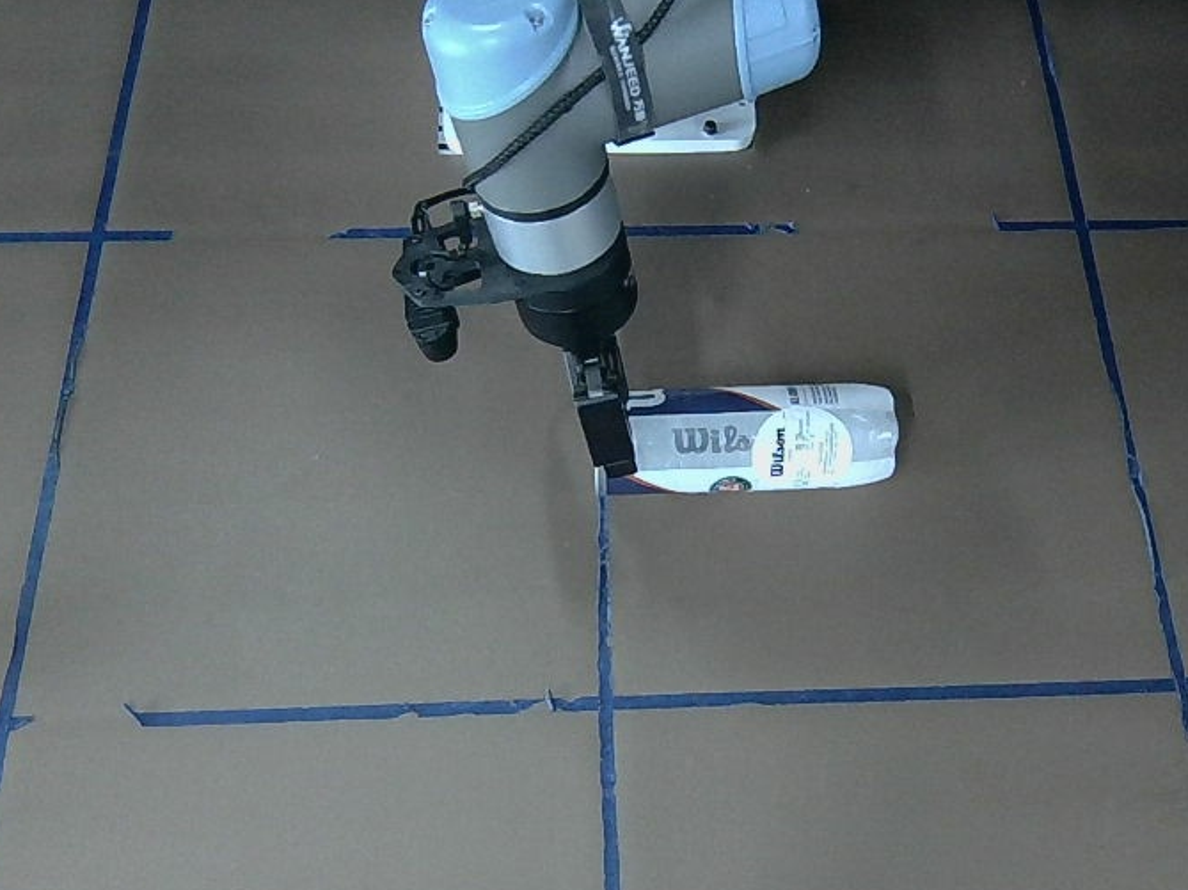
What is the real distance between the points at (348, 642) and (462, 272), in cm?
27.9
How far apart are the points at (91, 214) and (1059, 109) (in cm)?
81.0
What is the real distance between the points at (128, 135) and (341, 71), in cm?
18.3
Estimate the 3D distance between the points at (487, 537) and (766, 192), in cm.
38.0
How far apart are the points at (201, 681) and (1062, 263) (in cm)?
73.6
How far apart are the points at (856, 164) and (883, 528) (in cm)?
33.8
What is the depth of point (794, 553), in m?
0.884
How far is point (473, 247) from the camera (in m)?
0.712
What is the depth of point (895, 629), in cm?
86.9
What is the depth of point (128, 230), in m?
0.970
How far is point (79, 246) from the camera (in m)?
0.966
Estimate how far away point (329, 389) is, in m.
0.924
